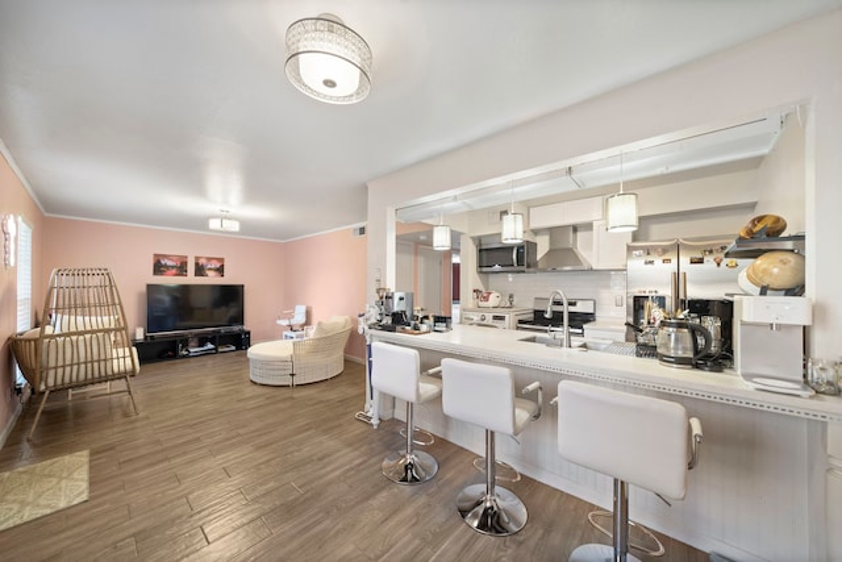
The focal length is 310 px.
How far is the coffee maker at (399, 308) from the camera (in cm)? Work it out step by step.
Edge pixels: (397, 291), (397, 325)
True span ~ 32.9 cm
Span in pixels = 325 - 291 = 34 px
Distance = focal length * true span / span in pixels = 310 * 32.9 / 34 = 300.0 cm
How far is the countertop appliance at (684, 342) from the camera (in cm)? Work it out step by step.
Edge pixels: (656, 342), (712, 342)
True span ~ 29.2 cm
Span in pixels = 712 - 656 = 56 px
Distance = focal length * true span / span in pixels = 310 * 29.2 / 56 = 161.6 cm
